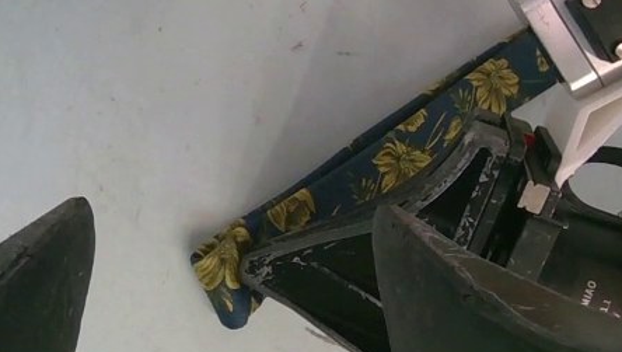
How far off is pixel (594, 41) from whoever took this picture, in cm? It's roughly 19.9 centimeters from the lens.
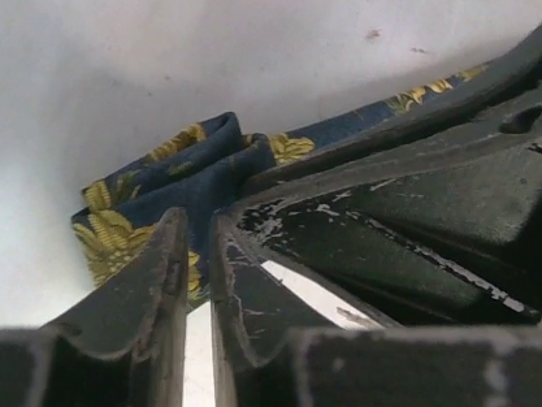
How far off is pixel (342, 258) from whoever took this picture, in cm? It's roughly 15.1 centimeters from the lens.
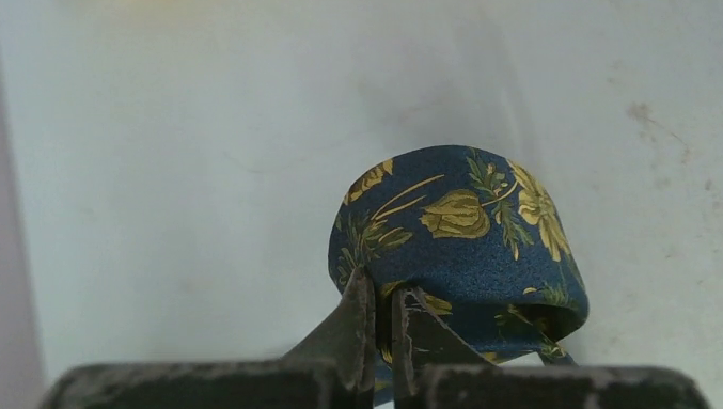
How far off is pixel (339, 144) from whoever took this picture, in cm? It's roughly 31.7 centimeters from the lens.
